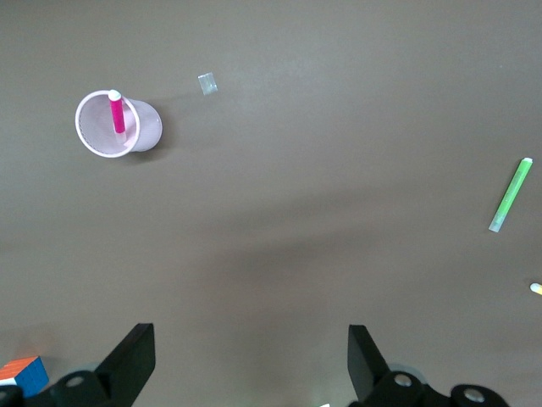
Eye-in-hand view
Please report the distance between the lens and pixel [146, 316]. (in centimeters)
62.2 cm.
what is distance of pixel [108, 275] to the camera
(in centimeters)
60.5 cm.
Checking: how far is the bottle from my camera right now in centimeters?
No bottle in view, so I can't say.
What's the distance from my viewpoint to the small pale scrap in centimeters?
52.8 cm.
